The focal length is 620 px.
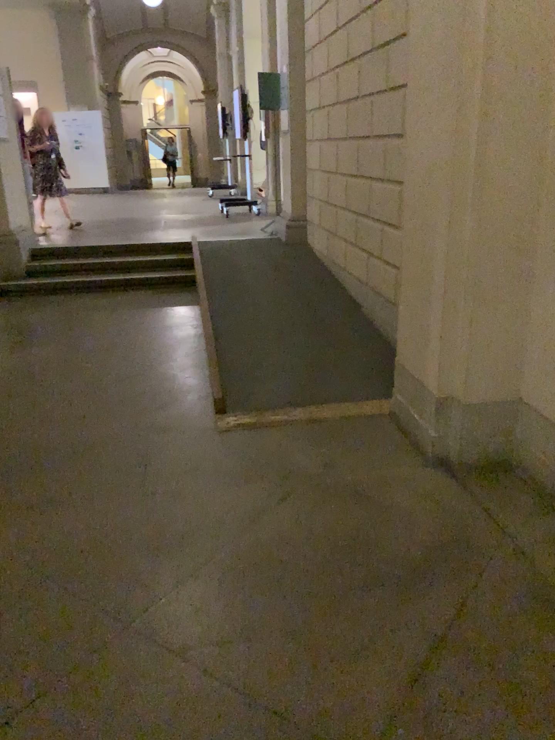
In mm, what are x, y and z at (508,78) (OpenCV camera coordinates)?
(875, -1068, 2318)

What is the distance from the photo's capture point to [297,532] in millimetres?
2398

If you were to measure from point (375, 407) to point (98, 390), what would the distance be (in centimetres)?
174

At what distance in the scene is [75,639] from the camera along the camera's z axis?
1.90 metres

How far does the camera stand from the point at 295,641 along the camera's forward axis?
1866mm

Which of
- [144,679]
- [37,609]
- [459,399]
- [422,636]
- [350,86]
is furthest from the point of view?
[350,86]

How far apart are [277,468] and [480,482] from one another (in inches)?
35.6

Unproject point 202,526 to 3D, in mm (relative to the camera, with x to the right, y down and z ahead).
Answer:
(-295, 656, 2459)

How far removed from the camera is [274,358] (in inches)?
162

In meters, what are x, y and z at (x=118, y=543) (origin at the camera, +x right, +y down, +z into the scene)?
(-0.60, 0.70, 2.36)

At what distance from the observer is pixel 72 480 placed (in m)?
2.84

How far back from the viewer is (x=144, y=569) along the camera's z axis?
2213 mm

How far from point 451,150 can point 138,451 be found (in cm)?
201

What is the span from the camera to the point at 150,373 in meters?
4.15

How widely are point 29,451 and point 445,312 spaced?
215 cm

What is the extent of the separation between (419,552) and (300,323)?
265 cm

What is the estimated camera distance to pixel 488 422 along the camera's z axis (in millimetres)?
2768

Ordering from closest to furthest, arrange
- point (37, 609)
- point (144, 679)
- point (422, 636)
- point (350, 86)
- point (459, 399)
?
point (144, 679), point (422, 636), point (37, 609), point (459, 399), point (350, 86)

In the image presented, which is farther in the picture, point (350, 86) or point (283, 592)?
point (350, 86)

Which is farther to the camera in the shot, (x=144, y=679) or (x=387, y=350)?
(x=387, y=350)

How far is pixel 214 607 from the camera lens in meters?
2.02

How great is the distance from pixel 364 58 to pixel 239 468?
3167mm

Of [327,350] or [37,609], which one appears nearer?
[37,609]
